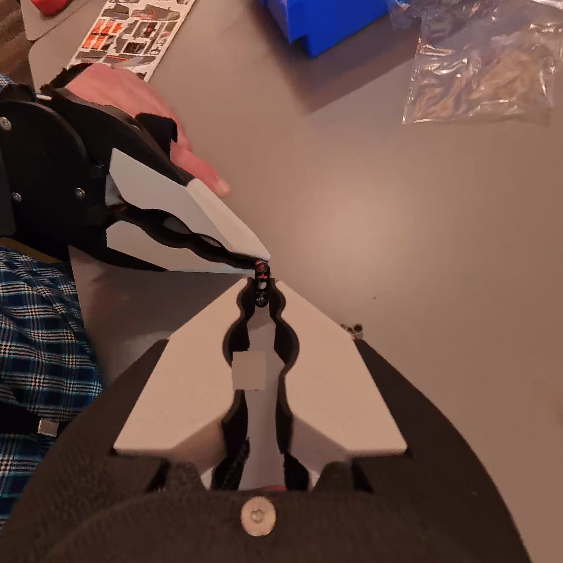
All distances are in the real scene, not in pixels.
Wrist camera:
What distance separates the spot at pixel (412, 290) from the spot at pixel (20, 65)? About 2.971 m
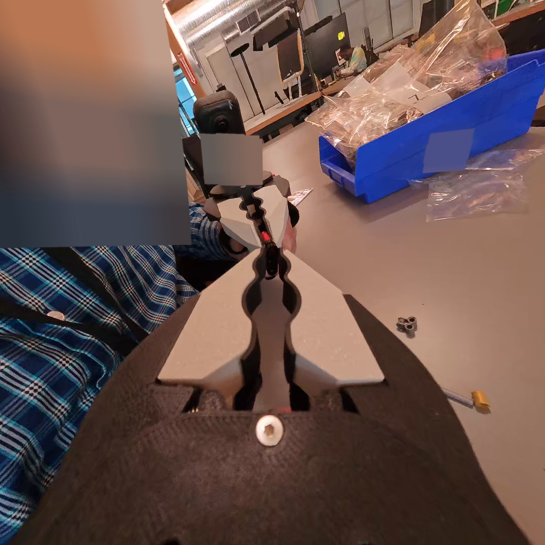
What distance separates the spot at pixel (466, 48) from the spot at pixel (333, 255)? About 0.373 m
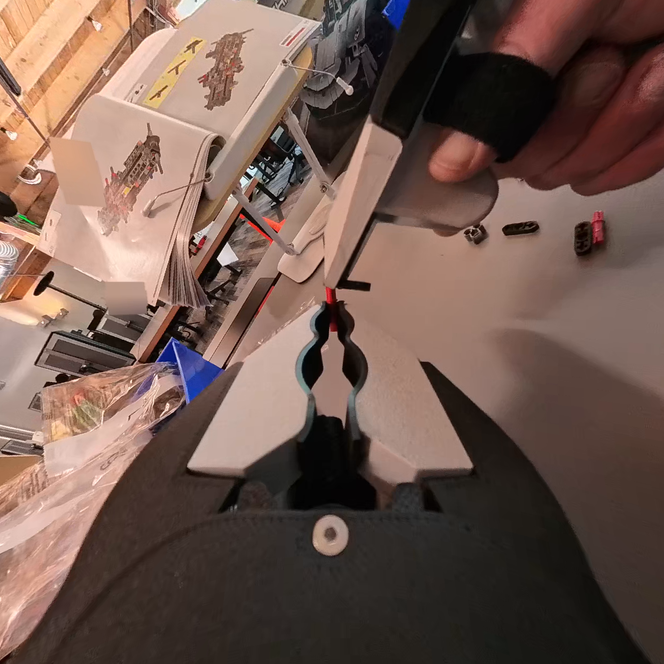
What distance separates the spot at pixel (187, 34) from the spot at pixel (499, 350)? About 0.605 m
